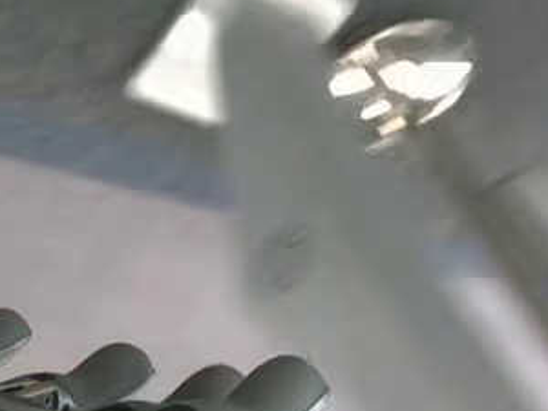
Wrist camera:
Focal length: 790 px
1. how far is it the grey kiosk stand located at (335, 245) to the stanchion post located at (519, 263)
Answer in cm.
45.3
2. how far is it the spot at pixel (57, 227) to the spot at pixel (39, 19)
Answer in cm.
55.4
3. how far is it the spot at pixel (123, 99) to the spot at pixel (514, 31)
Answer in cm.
80.8
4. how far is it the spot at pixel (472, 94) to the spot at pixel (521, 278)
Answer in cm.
59.6
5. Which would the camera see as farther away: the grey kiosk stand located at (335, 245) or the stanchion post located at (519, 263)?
stanchion post
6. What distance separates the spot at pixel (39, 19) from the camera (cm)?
130.1
